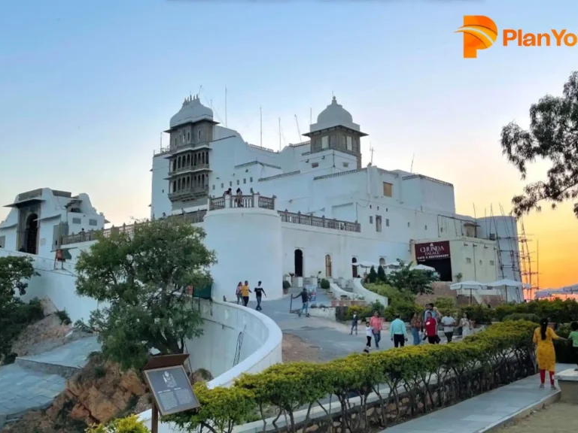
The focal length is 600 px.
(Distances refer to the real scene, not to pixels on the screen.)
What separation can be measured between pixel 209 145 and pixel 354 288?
1065 inches

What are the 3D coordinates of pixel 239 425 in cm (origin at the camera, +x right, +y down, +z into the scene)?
(-57, 242, 690)

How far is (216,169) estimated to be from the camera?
53.3 metres

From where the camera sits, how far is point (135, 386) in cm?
2195

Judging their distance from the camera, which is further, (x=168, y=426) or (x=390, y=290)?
(x=390, y=290)

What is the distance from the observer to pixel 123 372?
21136 mm

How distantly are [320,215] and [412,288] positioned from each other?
11.4 m

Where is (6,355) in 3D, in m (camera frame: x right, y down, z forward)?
(-12.75, 6.30, 26.59)

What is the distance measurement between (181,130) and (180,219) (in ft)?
115

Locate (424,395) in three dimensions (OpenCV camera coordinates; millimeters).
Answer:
(2288, 3026, 10094)

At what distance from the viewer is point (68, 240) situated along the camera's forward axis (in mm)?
43361

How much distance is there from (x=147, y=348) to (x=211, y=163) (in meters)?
36.1

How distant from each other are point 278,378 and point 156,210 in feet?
174

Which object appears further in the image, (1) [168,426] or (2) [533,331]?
(2) [533,331]

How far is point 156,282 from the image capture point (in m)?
20.3

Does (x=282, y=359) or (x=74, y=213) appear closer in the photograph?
(x=282, y=359)

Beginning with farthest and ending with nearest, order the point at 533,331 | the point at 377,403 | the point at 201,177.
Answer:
the point at 201,177 → the point at 533,331 → the point at 377,403

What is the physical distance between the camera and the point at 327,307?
24840 millimetres

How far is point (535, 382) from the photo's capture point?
42.2 feet

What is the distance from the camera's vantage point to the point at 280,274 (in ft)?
100

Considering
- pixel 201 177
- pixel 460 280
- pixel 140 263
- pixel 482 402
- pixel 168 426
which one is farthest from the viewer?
pixel 201 177

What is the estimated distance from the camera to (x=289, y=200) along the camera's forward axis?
4633 centimetres

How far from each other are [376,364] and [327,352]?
833 cm
